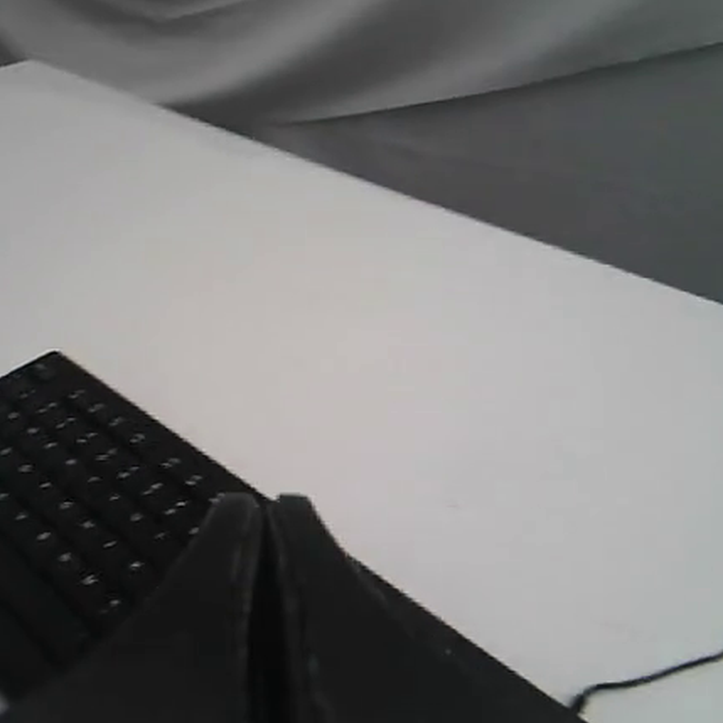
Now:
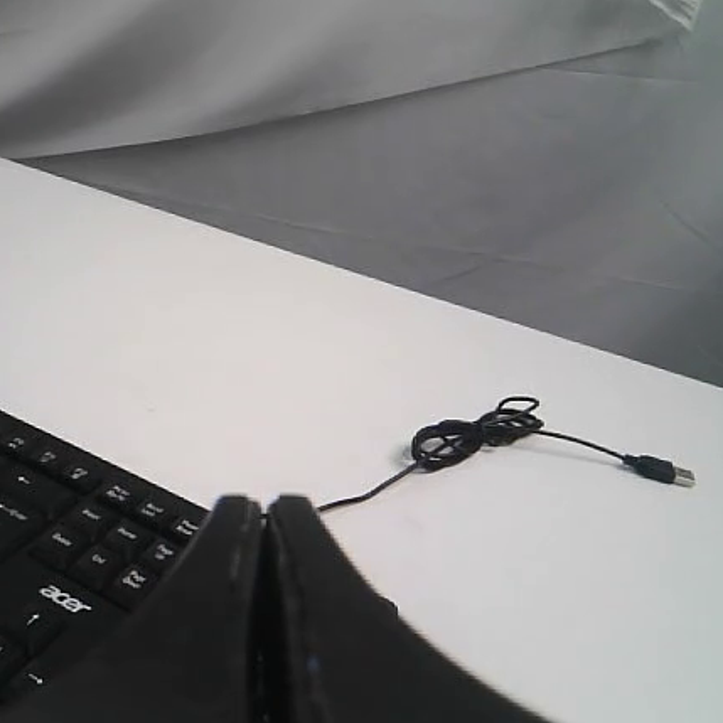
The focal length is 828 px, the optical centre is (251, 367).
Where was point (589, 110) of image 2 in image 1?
out of view
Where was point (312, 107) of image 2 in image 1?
[644, 52]
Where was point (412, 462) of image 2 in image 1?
out of view
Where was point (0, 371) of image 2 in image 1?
[297, 444]
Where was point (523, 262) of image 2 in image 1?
out of view
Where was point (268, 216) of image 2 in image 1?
[580, 179]
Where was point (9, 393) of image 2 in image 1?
[306, 473]
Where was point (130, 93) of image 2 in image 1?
[424, 46]
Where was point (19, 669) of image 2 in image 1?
out of view
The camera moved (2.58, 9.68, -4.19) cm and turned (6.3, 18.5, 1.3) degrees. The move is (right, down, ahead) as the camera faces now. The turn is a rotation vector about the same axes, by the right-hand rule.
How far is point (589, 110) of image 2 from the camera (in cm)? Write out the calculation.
Same point in image 1: out of view, so can't triangulate
Depth by eye ≈ 94.3 cm
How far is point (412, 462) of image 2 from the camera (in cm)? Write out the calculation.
Same point in image 1: out of view, so can't triangulate
Depth by eye ≈ 48.2 cm
